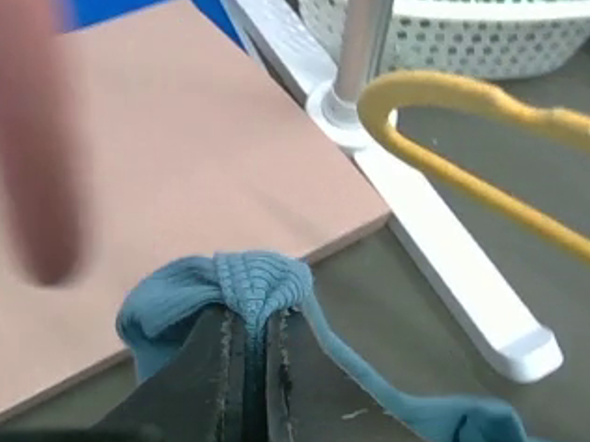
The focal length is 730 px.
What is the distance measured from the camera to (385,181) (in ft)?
1.404

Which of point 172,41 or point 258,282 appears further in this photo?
point 172,41

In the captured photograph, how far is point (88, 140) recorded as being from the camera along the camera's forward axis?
1.367ft

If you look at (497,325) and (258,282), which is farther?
(497,325)

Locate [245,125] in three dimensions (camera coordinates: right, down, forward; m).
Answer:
(-0.030, -0.056, 0.430)

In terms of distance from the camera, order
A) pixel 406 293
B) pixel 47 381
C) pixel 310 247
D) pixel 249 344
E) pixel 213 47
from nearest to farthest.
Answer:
pixel 249 344
pixel 47 381
pixel 310 247
pixel 406 293
pixel 213 47

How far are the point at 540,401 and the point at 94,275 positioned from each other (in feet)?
0.786

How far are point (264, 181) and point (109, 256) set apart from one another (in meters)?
0.095

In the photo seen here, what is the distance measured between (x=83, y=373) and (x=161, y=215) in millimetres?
93

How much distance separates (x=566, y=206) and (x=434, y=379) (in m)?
0.148

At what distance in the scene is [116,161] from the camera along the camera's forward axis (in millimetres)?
408

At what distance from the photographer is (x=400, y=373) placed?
0.389m

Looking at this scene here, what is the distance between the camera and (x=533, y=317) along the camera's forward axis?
0.389 meters

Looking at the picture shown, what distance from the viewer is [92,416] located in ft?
1.183

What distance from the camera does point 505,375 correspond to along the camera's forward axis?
1.292 feet

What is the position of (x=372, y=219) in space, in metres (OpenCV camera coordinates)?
(0.041, -0.001, 0.398)

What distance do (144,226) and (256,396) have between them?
29.6 centimetres

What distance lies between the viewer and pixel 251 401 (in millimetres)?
94

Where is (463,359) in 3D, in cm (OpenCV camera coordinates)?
(9.0, 7.4, 39.7)

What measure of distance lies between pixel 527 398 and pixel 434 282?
0.253ft

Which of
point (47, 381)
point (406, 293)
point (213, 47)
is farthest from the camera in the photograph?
point (213, 47)

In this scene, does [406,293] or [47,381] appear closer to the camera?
[47,381]

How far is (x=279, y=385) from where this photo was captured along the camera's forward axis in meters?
0.094
